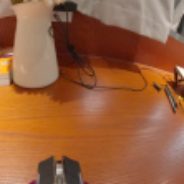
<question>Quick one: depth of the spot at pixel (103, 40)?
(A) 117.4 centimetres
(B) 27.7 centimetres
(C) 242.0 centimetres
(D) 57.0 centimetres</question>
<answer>(D) 57.0 centimetres</answer>
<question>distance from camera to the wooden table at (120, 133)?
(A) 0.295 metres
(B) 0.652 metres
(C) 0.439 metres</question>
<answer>(A) 0.295 metres</answer>
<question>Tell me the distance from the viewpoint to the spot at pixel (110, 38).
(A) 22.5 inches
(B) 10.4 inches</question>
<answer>(A) 22.5 inches</answer>
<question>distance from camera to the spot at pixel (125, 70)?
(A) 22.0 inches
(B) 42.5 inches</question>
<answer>(A) 22.0 inches</answer>
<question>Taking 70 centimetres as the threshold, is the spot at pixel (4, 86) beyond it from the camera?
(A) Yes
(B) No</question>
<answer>(B) No</answer>
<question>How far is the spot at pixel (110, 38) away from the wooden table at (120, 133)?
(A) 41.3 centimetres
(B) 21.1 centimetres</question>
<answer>(A) 41.3 centimetres</answer>
